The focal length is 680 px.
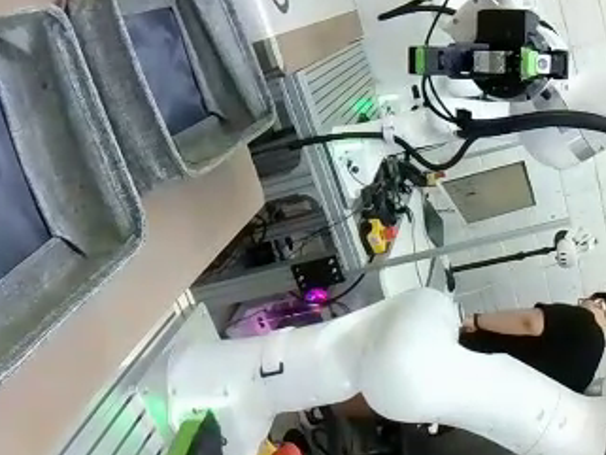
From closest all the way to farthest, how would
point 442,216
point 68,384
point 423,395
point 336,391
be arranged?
point 68,384 < point 423,395 < point 336,391 < point 442,216

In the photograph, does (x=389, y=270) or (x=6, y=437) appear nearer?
(x=6, y=437)

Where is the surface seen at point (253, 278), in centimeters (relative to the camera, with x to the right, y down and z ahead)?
(-15.6, 15.9, 214.9)

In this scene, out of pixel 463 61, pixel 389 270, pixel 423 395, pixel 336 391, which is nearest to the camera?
pixel 463 61

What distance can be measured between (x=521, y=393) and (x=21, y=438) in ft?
1.861

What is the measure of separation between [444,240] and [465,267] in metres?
0.232

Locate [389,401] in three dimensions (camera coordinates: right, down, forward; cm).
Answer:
(9.9, 20.1, 77.3)

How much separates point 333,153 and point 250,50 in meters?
1.100

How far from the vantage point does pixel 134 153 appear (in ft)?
2.195

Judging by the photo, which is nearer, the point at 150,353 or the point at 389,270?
the point at 150,353

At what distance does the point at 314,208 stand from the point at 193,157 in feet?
4.458

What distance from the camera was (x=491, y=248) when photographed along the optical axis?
335.0 cm

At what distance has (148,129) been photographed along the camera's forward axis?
0.655 meters

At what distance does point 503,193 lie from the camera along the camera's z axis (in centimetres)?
272.3

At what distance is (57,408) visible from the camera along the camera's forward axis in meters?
0.537

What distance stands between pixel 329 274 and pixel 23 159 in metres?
1.565

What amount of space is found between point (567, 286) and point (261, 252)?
1.889 metres

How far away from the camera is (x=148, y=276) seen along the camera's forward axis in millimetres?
713

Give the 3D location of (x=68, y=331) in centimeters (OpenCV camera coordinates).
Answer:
(-20.7, 8.8, 57.5)

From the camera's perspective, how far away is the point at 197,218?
847 millimetres

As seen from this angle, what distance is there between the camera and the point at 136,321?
2.217ft

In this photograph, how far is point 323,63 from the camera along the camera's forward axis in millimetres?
2167

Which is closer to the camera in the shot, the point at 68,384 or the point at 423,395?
the point at 68,384
